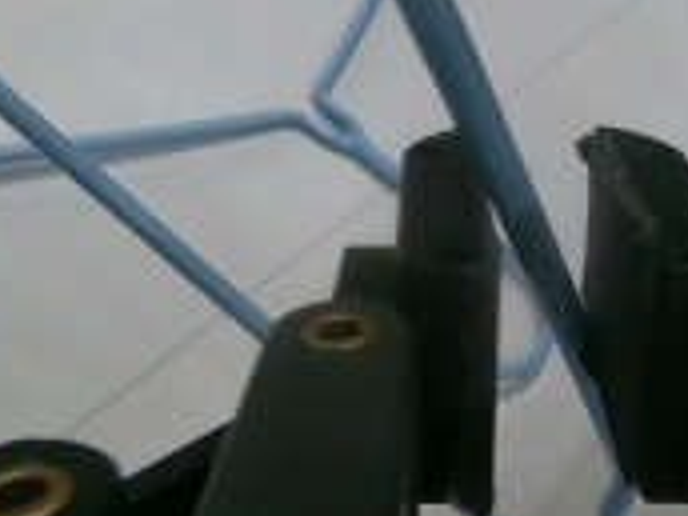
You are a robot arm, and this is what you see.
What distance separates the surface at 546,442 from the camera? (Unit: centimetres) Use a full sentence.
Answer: In this image, the depth of the surface at 546,442 is roughly 22.4 centimetres.
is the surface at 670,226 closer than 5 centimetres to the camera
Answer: No.
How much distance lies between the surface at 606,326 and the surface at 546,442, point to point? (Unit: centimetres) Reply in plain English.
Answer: Straight-line distance, the surface at 606,326 to the surface at 546,442: 13.7 centimetres.
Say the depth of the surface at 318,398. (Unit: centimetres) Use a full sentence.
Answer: In camera coordinates, the surface at 318,398 has a depth of 7.2 centimetres.
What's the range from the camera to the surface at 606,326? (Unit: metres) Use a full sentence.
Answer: The surface at 606,326 is at a depth of 0.096 metres.
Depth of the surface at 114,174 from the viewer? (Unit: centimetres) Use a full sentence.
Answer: In this image, the depth of the surface at 114,174 is roughly 23.2 centimetres.
